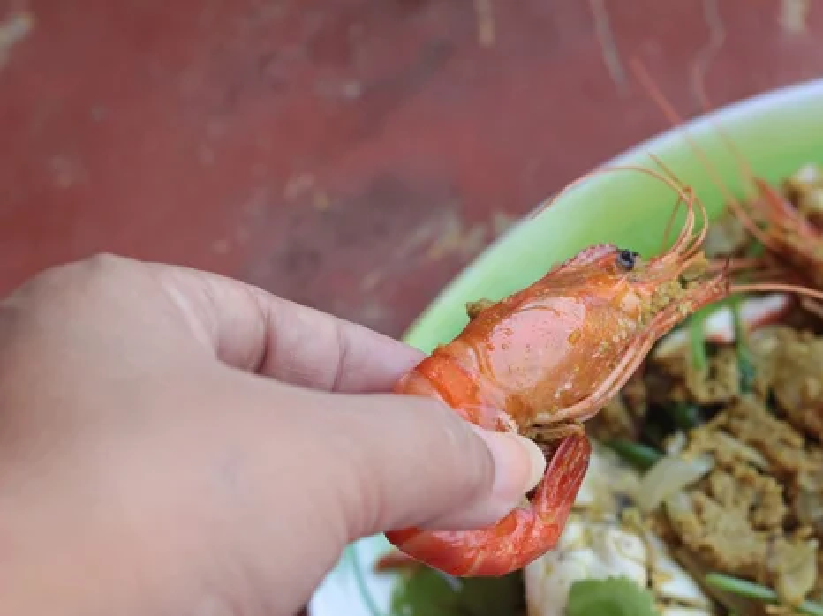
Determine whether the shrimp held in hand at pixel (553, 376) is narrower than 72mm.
Yes.

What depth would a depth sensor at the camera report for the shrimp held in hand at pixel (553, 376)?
284mm.

